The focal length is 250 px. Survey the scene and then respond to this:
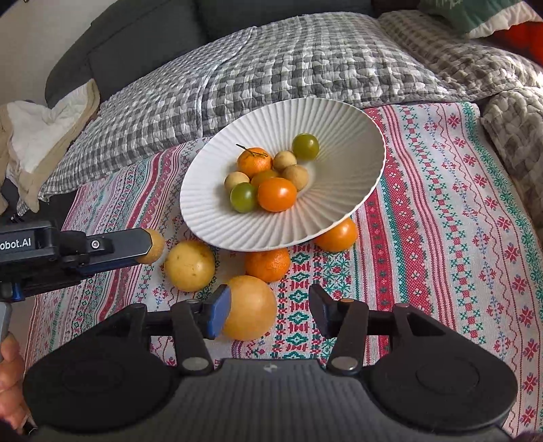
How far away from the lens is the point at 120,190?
0.398m

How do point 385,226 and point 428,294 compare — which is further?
point 385,226

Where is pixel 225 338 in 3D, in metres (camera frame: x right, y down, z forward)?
(-0.036, 0.089, 0.196)

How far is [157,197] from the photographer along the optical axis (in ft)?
1.091

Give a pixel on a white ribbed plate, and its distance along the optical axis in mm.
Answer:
(339,122), 248 mm

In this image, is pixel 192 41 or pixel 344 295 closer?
pixel 344 295

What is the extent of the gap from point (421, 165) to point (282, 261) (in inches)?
6.49

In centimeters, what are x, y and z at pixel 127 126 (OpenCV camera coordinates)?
(-28.1, -20.7, 41.5)

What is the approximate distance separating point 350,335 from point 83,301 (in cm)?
37.2

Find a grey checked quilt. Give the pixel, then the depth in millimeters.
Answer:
(288,61), 322 millimeters

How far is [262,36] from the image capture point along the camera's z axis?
50.8 cm

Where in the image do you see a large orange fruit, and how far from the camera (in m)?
[250, 312], 0.166 m

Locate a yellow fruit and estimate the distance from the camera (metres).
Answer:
(189, 266), 0.210 metres

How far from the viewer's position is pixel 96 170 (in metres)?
0.460

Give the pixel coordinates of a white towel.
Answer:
(36,132)

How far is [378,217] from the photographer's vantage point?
207 mm

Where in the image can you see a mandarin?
(267, 265)

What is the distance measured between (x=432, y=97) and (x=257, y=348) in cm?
32.4

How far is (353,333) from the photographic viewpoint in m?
0.070

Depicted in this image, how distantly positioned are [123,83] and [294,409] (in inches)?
44.85

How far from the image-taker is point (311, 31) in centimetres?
42.3

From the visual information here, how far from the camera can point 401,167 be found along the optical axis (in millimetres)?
215
